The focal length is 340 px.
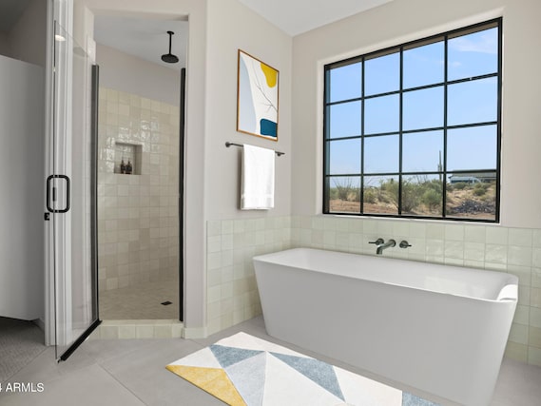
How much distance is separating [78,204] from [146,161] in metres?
1.66

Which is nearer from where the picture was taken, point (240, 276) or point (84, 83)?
point (84, 83)

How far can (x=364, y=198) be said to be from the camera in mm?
3151

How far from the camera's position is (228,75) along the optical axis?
9.20 feet

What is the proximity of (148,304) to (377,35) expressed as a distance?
3175 millimetres

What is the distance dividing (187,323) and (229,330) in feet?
1.19

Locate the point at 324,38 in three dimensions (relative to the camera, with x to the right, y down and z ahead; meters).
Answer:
(0.52, -1.57, 3.26)

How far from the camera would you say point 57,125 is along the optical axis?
225cm

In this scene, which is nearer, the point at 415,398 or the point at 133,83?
the point at 415,398

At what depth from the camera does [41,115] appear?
2.56 metres

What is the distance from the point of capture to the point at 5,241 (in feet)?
8.16

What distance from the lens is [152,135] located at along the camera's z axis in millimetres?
4047

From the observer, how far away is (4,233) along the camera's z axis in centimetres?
248

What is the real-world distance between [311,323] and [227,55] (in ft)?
7.14

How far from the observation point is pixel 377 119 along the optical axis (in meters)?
3.06

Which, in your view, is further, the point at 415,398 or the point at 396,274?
the point at 396,274

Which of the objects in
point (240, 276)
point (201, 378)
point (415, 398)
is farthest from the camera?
point (240, 276)

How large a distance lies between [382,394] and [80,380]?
1667mm

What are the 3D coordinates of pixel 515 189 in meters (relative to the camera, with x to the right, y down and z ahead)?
(1.67, -0.09, 2.28)

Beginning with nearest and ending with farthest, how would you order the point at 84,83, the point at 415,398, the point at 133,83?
the point at 415,398 < the point at 84,83 < the point at 133,83

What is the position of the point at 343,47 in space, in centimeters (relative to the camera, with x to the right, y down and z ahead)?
(68, -143, 313)

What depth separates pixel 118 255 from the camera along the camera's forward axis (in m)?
3.77

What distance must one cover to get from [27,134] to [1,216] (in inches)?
23.9
